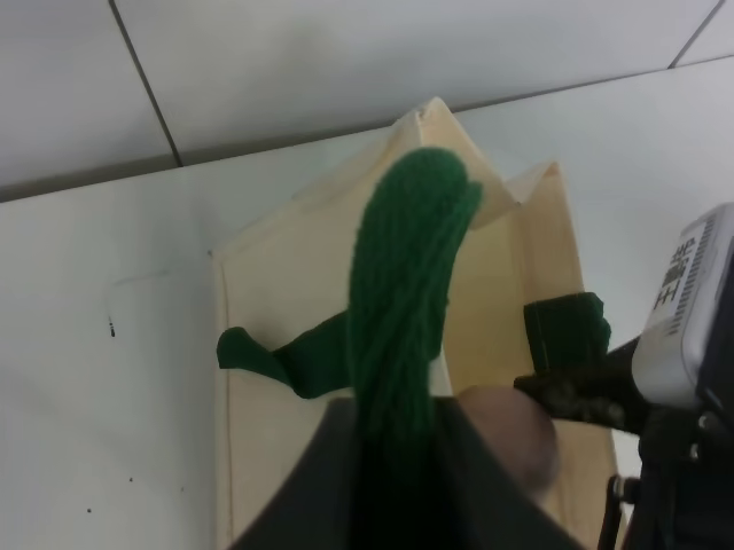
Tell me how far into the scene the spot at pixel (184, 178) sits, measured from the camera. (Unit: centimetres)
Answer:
54.2 centimetres
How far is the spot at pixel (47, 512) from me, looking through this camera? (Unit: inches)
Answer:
18.4 inches
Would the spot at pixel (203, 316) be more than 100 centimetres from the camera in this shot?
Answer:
No
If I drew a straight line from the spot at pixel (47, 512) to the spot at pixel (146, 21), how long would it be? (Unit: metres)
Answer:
0.323 metres
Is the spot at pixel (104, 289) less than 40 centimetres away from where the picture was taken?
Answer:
No
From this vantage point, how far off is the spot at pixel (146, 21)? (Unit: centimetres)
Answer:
41.6 centimetres
